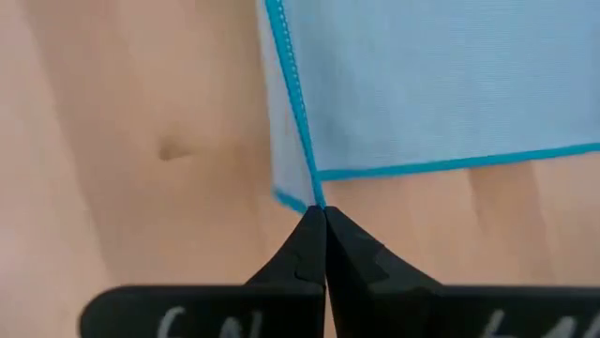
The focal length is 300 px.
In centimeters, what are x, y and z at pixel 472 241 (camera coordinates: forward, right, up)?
(19.5, 11.3, -4.8)

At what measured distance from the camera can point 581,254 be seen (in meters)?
0.201

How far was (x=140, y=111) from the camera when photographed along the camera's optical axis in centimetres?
17.7

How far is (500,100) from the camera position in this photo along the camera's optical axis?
19.2 cm

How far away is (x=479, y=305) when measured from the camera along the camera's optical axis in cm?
3.4

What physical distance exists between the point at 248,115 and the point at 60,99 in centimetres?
10.8

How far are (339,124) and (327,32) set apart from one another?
55 millimetres

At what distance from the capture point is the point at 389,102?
0.187 m

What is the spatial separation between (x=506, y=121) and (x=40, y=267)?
29.6 centimetres

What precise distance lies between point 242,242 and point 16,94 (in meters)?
0.153

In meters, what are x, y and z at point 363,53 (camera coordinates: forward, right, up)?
(0.183, 0.039, 0.070)

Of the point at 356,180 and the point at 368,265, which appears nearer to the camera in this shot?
the point at 368,265

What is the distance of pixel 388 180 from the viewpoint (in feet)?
0.629

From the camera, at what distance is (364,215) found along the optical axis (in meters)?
0.189

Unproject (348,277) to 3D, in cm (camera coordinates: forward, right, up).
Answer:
(7.1, 1.2, -2.6)

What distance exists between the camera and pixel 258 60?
0.183m

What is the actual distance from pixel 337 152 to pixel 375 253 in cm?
12.4

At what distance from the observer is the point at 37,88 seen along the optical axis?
0.563ft

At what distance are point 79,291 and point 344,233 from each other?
0.582ft

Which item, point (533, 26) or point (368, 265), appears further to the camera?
point (533, 26)
